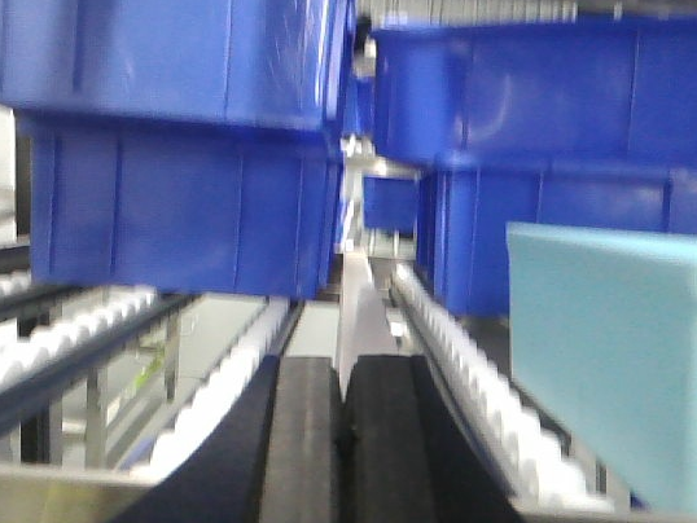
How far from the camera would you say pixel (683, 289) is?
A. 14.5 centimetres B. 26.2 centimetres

B

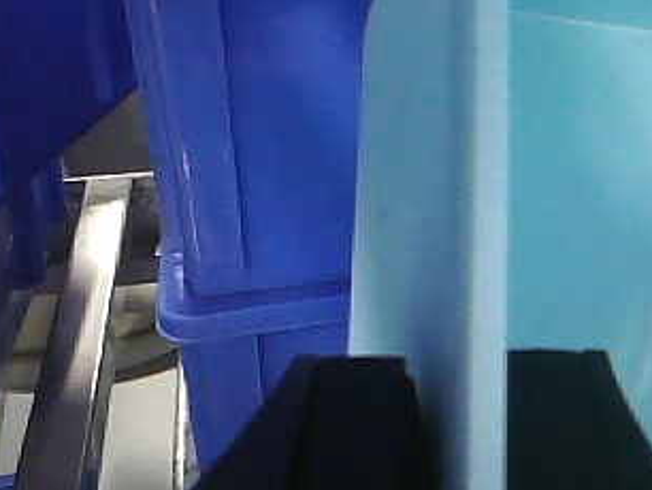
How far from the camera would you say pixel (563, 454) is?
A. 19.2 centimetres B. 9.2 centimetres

B

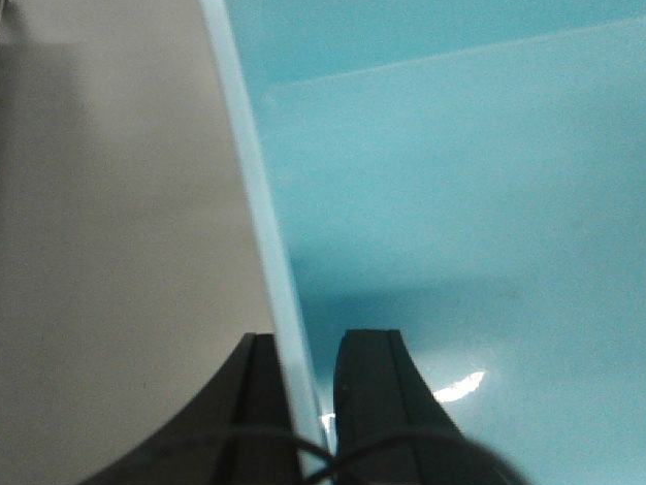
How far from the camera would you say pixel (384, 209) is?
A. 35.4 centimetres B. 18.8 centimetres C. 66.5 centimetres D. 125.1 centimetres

B

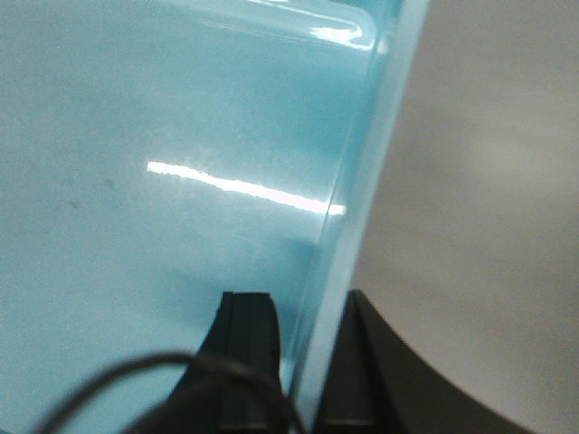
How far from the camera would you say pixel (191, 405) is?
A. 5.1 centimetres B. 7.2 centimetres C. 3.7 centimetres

B

